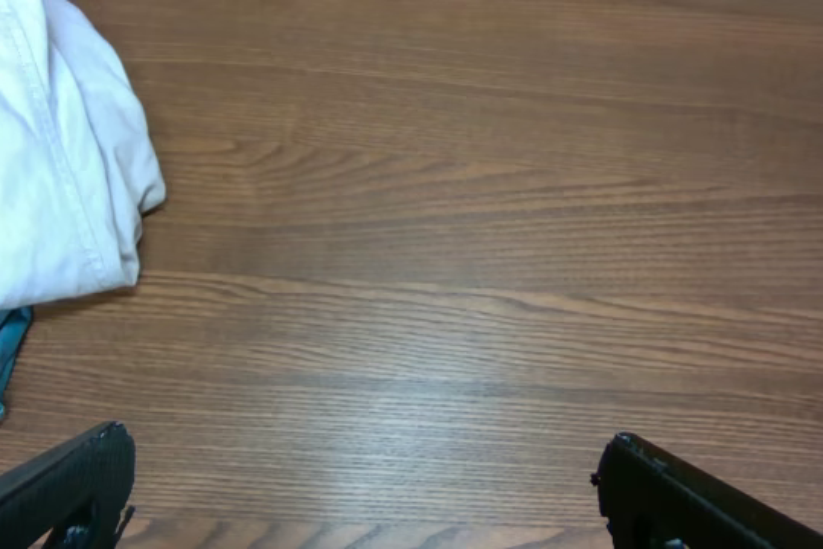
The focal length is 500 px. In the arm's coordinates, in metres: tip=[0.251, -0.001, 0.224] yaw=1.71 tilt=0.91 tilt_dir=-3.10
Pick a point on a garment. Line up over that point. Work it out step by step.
Garment: at (22, 180)
Where the gripper would land: (321, 495)
Error right in the picture ≈ -0.193 m
Error up in the picture ≈ 0.170 m
Picture right, in the arm's axes = (cos(yaw), sin(yaw)) = (cos(1.71), sin(1.71)) = (-0.139, 0.990)
Picture up, in the arm's axes = (-sin(yaw), cos(yaw)) = (-0.990, -0.139)
Move = error right × picture right + error up × picture up = -0.193 × (-0.139, 0.990) + 0.170 × (-0.990, -0.139) = (-0.141, -0.215) m
Target = tip + move = (0.251, -0.001) + (-0.141, -0.215) = (0.110, -0.216) m
Length of the move = √((-0.141)² + (-0.215)²) = 0.257 m
Lined up to begin with (within 0.02 m)? 0.257 ≥ 0.02, so no
